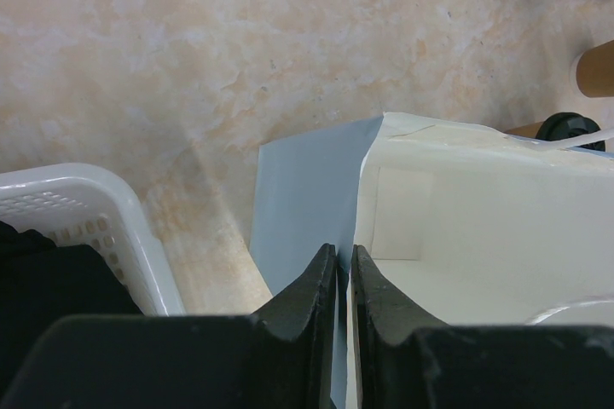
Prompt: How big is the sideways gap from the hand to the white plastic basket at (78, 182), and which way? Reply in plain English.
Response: The left-right offset of the white plastic basket at (78, 182) with respect to the end effector is 0.170 metres left.

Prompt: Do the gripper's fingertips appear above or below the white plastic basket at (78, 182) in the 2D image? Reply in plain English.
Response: In the 2D image, the gripper's fingertips are below the white plastic basket at (78, 182).

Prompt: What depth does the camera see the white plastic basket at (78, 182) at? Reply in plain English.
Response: Along the camera's viewing axis, the white plastic basket at (78, 182) is 0.233 metres out.

